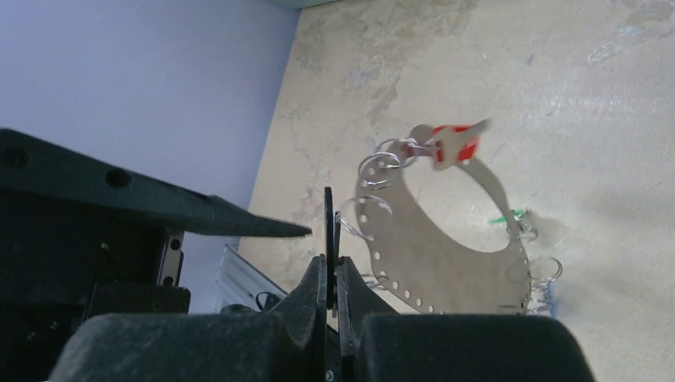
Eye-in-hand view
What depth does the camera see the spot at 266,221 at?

Roughly 156 millimeters.

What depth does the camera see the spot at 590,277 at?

Roughly 300 millimeters.

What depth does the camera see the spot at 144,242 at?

Roughly 186 millimeters.

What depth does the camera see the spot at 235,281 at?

Roughly 720 millimeters.

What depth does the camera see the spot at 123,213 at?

Roughly 153 millimeters.

